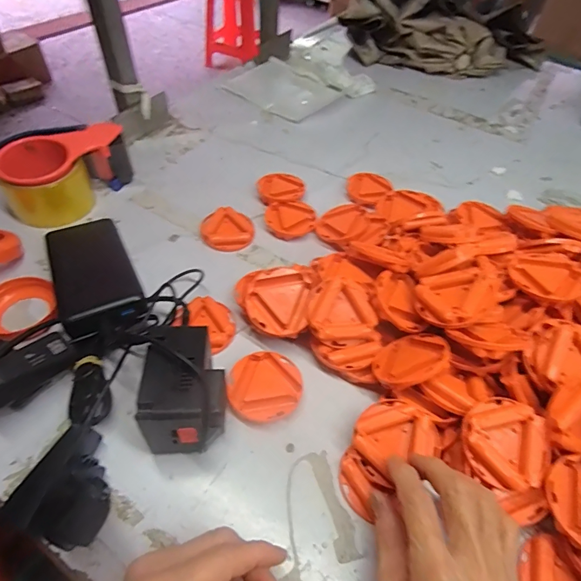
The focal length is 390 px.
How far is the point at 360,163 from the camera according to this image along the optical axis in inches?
24.43

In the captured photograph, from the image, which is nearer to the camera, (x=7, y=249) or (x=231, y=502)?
(x=231, y=502)

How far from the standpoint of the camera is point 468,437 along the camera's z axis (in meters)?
0.287

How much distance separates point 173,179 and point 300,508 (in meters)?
0.438

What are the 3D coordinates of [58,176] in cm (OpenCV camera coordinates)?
(-25.8, -12.6, 43.5)

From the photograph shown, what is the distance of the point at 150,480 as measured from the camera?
0.297 m

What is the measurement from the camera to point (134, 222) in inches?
19.07

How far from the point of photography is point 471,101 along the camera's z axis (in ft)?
2.579

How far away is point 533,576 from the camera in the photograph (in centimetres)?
27.3

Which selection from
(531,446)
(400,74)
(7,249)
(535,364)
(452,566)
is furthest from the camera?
(400,74)

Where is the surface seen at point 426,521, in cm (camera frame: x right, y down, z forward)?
(7.9, 13.4, 22.8)

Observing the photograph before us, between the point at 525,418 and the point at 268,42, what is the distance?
81.2 cm

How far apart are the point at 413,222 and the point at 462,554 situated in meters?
0.316

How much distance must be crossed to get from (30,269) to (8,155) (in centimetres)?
13.6

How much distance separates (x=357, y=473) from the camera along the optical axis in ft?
0.991

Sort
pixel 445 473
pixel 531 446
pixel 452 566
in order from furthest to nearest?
1. pixel 531 446
2. pixel 445 473
3. pixel 452 566

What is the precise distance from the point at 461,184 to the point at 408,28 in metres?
0.442

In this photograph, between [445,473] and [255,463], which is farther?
[255,463]

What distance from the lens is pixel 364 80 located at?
0.744 m

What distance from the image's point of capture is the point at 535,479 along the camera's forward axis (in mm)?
277

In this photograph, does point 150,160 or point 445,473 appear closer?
point 445,473

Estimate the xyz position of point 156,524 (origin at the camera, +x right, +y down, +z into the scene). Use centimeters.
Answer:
(-9.6, 16.7, 28.0)

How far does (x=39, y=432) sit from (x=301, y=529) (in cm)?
21.8
